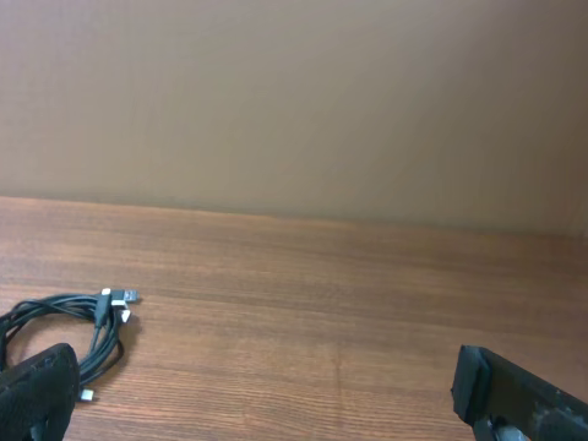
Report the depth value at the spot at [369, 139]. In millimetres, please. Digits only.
611
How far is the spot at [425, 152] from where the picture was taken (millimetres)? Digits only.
621
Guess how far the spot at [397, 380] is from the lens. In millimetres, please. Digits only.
353
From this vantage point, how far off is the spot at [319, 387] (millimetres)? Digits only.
336
